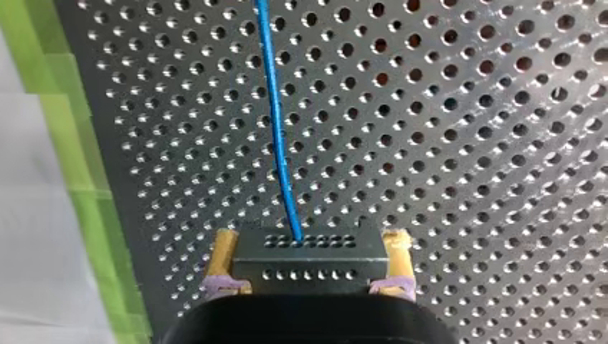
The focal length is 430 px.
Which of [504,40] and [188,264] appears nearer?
[504,40]

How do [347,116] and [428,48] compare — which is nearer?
[428,48]

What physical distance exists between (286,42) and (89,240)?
0.246m

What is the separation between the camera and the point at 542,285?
0.311 m

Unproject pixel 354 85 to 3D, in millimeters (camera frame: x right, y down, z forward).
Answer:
(31, -63, 273)

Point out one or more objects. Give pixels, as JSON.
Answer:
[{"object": "cable", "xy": [277, 129]}]

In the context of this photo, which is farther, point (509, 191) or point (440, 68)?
point (509, 191)

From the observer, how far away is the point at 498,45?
0.248 metres

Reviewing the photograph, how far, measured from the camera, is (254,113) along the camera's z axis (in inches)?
11.61

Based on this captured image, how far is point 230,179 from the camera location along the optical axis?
1.051 feet

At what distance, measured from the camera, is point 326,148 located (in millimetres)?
298

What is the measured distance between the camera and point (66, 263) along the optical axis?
0.398 metres

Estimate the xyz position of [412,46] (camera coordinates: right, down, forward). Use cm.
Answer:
(6.4, -8.2, 26.0)

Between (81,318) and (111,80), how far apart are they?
0.252 meters

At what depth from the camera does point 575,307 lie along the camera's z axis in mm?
308

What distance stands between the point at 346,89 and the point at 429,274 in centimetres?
15.1

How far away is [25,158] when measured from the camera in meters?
0.355

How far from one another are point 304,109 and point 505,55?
124 millimetres
